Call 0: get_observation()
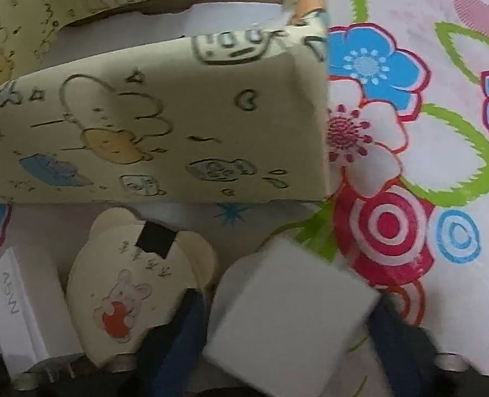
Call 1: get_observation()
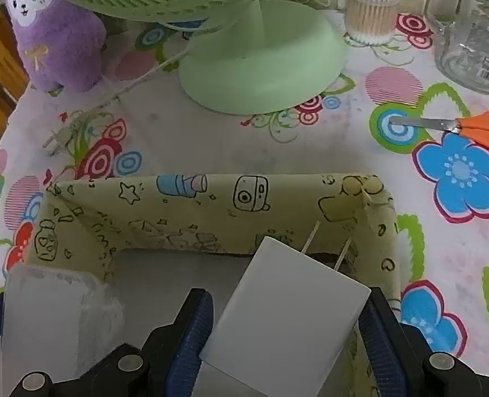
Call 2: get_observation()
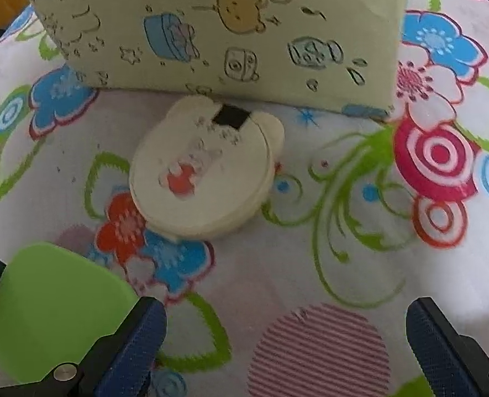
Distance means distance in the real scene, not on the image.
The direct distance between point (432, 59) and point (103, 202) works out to 21.7 centimetres.
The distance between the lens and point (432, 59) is 18.2 centimetres.
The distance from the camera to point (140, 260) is 15.7 centimetres.
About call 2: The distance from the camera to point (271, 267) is 14.5 centimetres.
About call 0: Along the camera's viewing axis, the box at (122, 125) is 9.0 centimetres out.
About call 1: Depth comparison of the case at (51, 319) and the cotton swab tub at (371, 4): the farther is the cotton swab tub.
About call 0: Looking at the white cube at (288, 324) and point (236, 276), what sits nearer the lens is the white cube at (288, 324).
